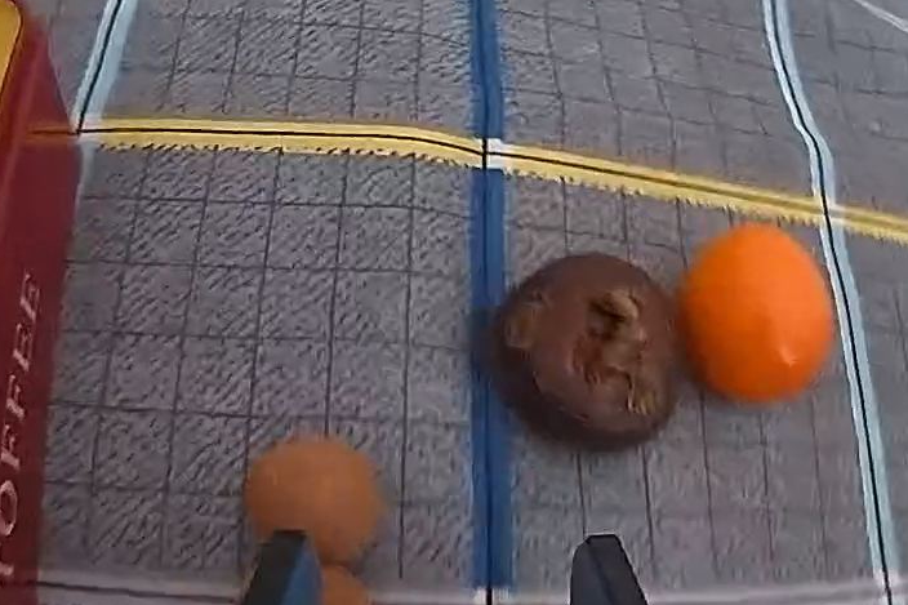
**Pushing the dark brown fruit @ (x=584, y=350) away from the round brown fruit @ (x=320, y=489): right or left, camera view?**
right

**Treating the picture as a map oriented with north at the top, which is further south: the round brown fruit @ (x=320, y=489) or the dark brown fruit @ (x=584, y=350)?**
the round brown fruit

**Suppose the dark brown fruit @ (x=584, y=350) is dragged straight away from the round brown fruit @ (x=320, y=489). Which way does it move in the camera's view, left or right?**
right

